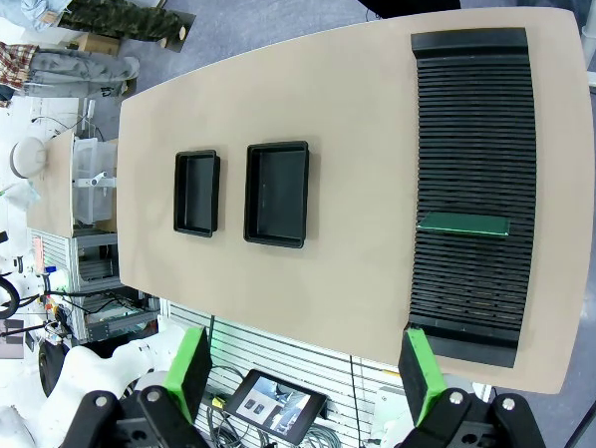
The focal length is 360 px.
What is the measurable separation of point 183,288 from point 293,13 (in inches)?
59.49

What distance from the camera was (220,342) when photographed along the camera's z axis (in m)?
1.010

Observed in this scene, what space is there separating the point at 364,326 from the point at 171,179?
59.6cm

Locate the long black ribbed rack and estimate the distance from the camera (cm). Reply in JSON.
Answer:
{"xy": [474, 108], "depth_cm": 45.6}

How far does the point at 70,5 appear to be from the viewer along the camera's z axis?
1.518 m

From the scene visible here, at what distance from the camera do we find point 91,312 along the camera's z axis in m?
1.937

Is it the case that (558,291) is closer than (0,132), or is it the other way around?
(558,291)

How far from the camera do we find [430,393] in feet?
0.308

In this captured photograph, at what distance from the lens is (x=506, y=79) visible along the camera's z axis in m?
0.424

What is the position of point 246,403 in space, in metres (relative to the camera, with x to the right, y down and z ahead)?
(-0.134, 0.465, 0.840)

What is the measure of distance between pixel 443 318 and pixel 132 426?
502 millimetres

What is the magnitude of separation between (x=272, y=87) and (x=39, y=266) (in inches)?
93.31

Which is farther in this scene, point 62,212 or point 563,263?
point 62,212

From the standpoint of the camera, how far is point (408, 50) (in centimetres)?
52.5

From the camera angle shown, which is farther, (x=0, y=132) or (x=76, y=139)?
(x=0, y=132)

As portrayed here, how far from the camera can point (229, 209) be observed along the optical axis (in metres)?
0.761

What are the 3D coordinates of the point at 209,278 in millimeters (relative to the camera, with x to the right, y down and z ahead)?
(-206, 127, 810)

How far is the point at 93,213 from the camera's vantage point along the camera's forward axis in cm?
196.7
